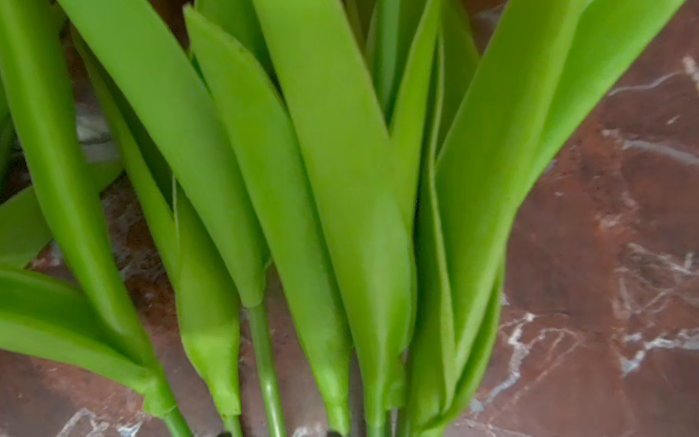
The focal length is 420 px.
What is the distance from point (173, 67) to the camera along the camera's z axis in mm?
87

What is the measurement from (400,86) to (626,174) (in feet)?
0.283

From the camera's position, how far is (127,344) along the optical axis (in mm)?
102

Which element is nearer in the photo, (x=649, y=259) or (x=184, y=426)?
(x=184, y=426)

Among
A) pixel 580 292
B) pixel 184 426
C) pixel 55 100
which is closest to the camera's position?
pixel 55 100

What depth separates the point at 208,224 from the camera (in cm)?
10.2

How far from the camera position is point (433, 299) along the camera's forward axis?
0.101 metres

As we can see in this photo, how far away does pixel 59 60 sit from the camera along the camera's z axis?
88 mm

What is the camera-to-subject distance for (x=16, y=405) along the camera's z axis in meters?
0.122

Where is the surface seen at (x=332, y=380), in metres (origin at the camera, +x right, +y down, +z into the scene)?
(-0.005, 0.042, 0.116)

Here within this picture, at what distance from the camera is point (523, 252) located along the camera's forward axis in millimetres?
137

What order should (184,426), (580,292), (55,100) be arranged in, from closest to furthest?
(55,100)
(184,426)
(580,292)

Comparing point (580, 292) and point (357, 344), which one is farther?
point (580, 292)

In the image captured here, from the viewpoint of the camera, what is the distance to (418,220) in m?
0.101

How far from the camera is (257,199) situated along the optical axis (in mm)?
93

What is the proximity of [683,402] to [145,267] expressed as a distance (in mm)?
171

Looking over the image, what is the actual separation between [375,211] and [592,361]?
95mm

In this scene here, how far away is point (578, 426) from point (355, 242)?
0.102 m

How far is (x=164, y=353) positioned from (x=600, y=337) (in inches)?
5.35

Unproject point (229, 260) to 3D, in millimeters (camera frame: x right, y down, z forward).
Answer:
(-31, 10, 104)

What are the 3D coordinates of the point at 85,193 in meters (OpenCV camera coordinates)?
(-0.066, -0.006, 0.094)

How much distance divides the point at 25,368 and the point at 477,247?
5.60 inches

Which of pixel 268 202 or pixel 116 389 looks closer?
pixel 268 202
